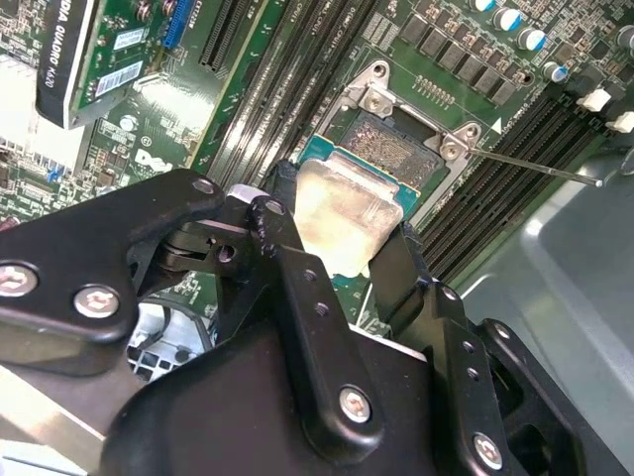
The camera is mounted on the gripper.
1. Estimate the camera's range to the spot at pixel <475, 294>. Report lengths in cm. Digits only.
23.7
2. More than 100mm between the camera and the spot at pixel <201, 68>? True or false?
True.
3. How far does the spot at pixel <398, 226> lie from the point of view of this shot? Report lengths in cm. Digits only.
14.8
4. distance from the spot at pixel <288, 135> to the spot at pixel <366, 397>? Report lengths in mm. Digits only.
153
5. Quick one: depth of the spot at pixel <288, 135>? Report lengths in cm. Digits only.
19.5
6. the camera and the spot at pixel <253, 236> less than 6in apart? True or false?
True.
